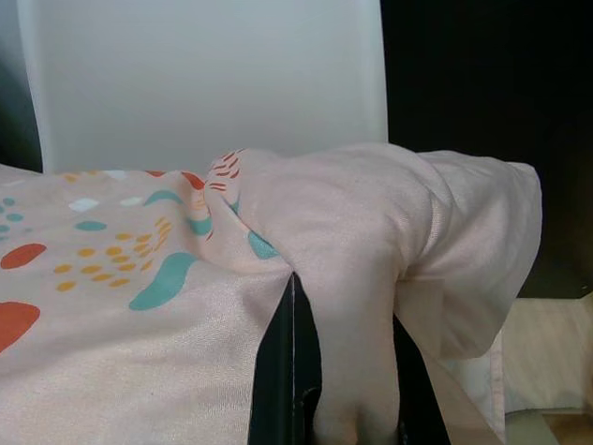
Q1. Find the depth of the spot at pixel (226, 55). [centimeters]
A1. 38.6 cm

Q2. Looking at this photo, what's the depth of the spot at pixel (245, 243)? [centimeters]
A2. 13.3 cm

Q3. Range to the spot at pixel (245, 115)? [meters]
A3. 0.415 m

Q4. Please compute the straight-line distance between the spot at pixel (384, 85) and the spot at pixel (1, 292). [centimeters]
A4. 36.5 cm

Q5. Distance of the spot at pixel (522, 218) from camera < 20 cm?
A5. yep

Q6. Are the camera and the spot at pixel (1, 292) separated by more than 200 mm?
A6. nope

